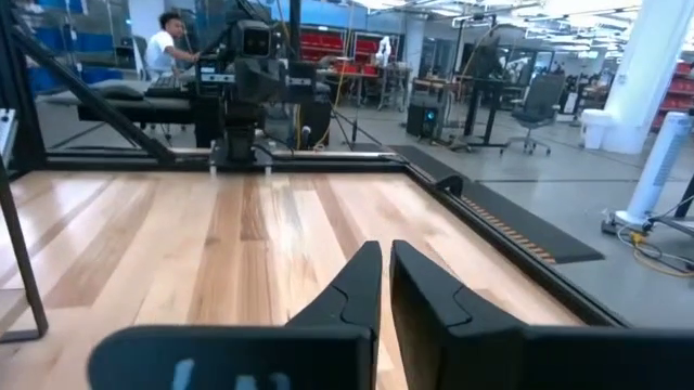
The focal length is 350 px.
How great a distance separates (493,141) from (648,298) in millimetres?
3380

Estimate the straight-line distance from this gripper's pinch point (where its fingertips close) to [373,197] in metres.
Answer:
0.559

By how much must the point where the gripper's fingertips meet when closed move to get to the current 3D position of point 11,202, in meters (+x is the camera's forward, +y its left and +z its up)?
(0.146, 0.259, 0.015)

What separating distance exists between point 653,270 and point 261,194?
8.781ft

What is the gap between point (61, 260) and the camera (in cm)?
39.3

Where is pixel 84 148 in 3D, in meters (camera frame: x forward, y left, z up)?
(0.708, 0.542, 0.097)

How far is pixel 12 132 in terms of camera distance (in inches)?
22.86

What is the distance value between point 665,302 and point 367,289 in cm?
257.8

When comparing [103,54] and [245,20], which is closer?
[245,20]

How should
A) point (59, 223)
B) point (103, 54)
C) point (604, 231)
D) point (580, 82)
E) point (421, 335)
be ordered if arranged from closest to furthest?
point (421, 335) → point (59, 223) → point (604, 231) → point (103, 54) → point (580, 82)

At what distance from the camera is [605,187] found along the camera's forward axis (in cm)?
378.6

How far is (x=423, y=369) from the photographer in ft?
0.238

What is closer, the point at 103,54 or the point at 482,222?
the point at 482,222

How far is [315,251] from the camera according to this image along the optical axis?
46.2 cm

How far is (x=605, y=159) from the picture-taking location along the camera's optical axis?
4885 millimetres

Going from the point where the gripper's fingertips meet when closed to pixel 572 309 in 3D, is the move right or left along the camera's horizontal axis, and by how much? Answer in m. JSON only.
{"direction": "right", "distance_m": 0.238}

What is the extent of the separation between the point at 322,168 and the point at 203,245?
0.372 metres

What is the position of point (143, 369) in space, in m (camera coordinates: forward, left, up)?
(0.036, 0.021, -0.018)

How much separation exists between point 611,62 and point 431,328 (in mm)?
5722

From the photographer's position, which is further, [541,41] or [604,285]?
[541,41]

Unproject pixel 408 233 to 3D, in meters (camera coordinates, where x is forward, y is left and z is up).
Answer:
(0.538, -0.087, -0.056)

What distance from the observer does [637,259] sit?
235.1 cm

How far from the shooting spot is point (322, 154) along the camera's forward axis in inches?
32.90

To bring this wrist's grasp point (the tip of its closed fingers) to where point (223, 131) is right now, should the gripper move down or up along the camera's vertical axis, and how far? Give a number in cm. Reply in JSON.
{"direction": "up", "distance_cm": 14.9}

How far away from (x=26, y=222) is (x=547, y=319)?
25.78 inches

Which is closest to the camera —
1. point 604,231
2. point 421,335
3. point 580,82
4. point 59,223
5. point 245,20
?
point 421,335

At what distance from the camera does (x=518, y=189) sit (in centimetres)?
349.8
